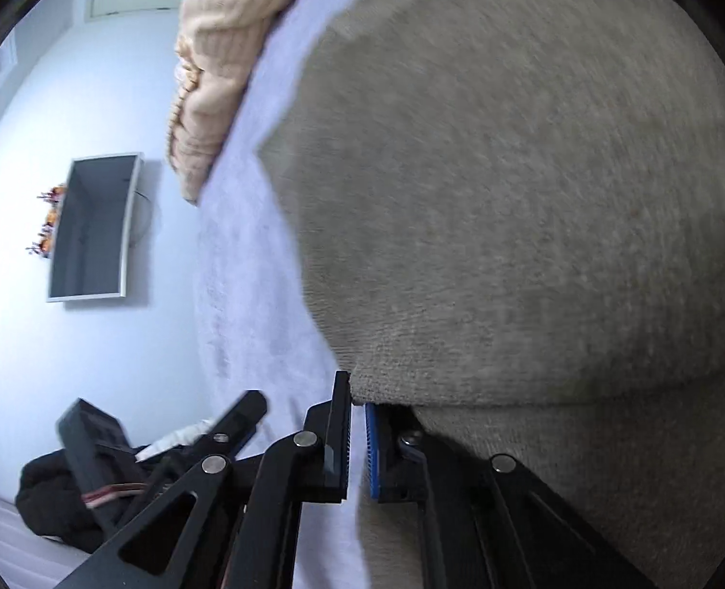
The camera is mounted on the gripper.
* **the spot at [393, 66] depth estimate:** 3.7 inches
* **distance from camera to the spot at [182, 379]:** 43.4 inches
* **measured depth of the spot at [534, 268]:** 2.4 inches
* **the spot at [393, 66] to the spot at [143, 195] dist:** 59.5 inches
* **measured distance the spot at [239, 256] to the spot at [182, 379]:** 44.4 inches
